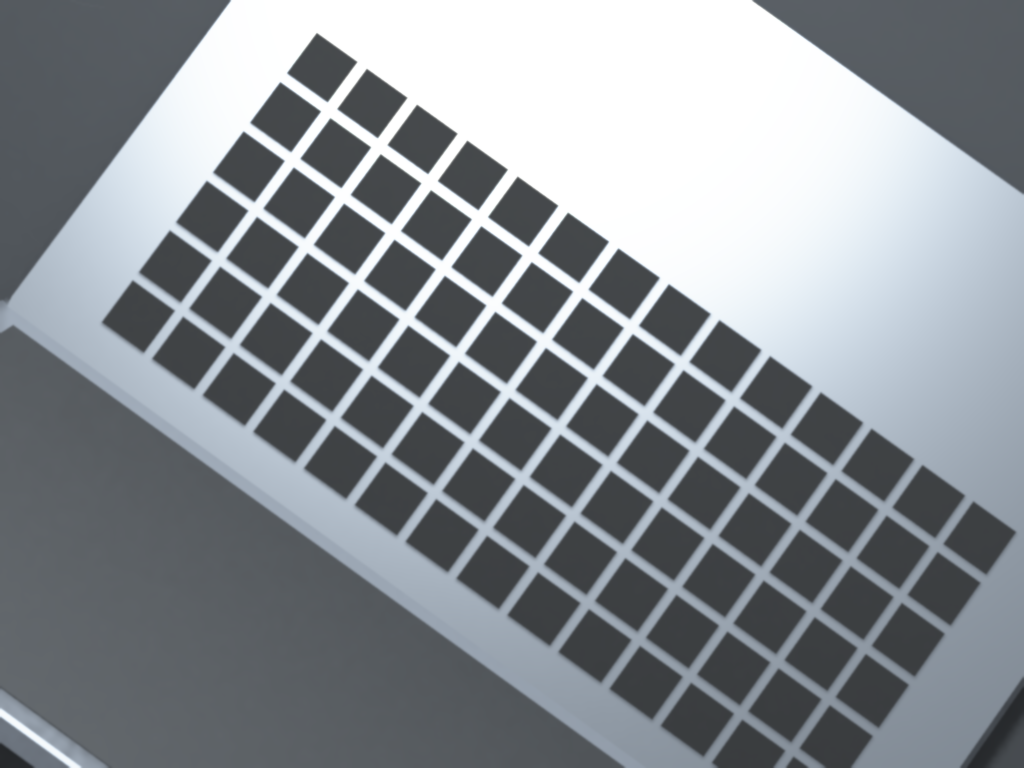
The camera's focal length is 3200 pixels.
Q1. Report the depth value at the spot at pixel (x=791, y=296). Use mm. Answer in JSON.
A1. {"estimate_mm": 978}

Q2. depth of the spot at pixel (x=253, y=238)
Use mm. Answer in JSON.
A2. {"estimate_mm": 975}

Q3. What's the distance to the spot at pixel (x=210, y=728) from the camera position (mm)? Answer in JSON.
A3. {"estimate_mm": 835}

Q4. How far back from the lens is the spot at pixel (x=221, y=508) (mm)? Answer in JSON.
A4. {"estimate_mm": 942}

